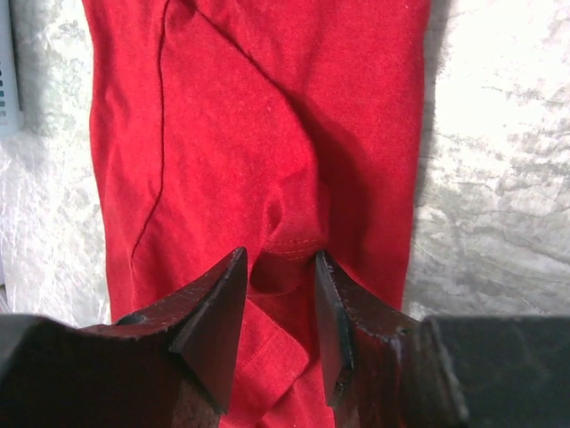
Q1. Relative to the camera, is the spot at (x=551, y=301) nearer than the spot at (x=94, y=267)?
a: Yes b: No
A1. a

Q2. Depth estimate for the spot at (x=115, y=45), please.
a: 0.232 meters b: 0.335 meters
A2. a

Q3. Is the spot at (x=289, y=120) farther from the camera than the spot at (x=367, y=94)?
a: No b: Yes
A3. b

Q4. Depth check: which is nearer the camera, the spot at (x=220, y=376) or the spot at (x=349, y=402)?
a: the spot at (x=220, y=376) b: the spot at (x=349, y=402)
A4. b

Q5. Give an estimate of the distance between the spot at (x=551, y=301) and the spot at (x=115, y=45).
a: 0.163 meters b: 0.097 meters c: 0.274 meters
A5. c

